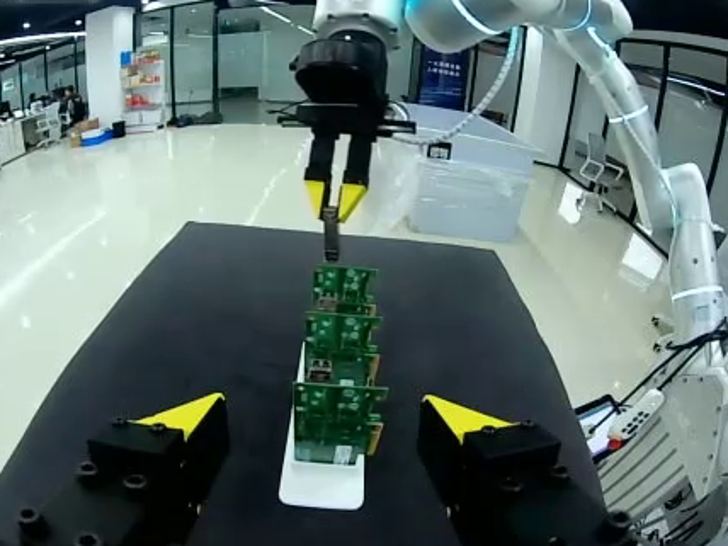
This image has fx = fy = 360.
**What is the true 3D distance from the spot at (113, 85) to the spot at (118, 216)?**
Roughly 3.74 m

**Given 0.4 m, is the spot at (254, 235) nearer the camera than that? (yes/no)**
No

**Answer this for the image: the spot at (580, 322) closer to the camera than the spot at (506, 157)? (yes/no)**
Yes

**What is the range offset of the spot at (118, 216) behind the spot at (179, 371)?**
Roughly 1.97 m

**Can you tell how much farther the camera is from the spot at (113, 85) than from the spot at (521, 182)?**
Roughly 1.86 m

